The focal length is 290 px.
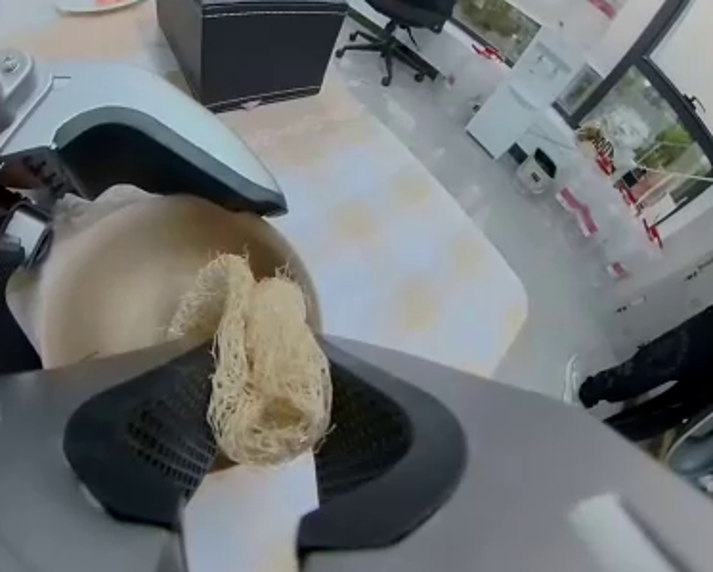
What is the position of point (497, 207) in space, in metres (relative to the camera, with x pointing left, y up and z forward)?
(-0.837, 0.408, 1.644)

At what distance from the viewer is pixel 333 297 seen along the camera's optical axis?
0.629ft

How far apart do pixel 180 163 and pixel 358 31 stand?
2.475 m

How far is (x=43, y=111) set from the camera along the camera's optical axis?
0.154 ft

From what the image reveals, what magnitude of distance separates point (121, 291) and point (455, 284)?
229 millimetres

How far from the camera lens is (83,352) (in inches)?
3.99

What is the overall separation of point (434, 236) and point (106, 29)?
43.4 cm

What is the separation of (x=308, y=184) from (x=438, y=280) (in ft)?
0.409

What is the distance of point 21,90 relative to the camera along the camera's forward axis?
3.7cm

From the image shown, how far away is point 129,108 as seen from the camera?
67mm

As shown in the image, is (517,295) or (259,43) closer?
(259,43)

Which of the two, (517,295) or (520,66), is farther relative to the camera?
(520,66)

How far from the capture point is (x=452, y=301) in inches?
9.18

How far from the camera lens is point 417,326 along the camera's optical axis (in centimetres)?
21.3

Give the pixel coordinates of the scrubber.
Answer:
(262, 370)

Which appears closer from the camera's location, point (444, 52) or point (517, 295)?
point (517, 295)

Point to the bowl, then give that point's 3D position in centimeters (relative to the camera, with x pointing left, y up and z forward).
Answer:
(115,276), at (11.5, -0.3, 11.2)

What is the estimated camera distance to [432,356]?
213 mm

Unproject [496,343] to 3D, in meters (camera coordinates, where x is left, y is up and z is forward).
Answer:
(-0.111, -0.048, 0.240)
